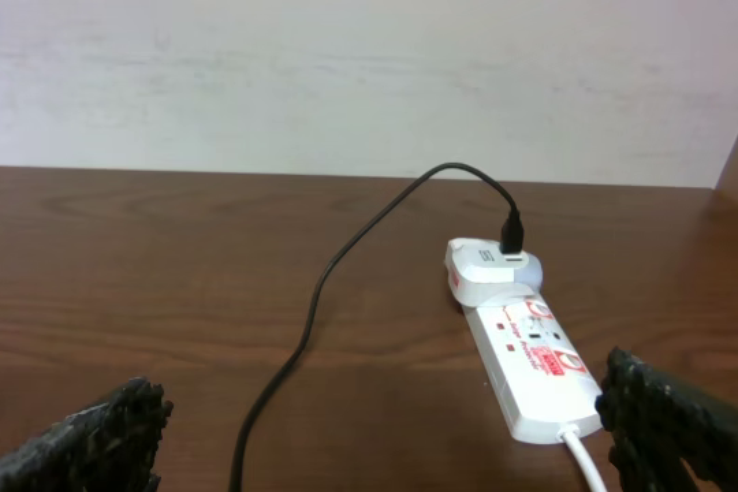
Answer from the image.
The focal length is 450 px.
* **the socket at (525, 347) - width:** 63mm.
